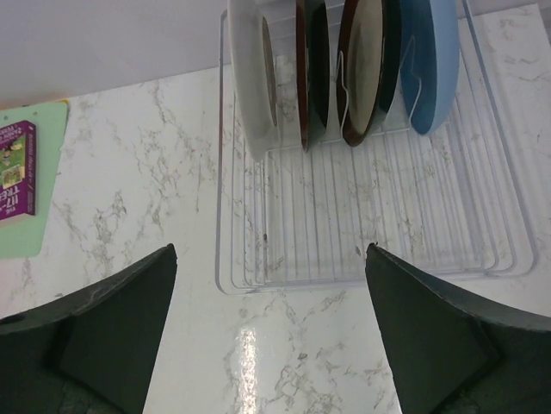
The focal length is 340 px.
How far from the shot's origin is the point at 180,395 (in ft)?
1.462

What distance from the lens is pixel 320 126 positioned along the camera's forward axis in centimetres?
38.8

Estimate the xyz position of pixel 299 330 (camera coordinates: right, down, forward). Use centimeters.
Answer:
(3.2, 15.8, 43.1)

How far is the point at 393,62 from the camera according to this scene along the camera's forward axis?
0.319m

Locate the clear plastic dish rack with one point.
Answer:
(371, 216)

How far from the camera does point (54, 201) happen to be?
608 mm

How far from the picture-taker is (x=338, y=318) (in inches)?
16.64

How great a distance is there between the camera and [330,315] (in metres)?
0.427

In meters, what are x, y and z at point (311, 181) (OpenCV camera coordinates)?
(0.054, -0.038, 0.488)

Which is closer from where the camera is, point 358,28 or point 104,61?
point 358,28

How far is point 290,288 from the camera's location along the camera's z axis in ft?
1.476

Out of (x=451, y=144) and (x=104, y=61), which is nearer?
(x=451, y=144)

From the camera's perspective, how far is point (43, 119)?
671 millimetres

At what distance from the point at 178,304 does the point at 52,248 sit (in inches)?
10.72

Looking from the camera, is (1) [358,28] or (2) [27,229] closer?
(1) [358,28]

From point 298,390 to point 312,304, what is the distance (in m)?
0.104

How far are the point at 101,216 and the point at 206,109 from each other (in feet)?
0.841

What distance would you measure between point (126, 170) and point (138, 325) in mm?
533
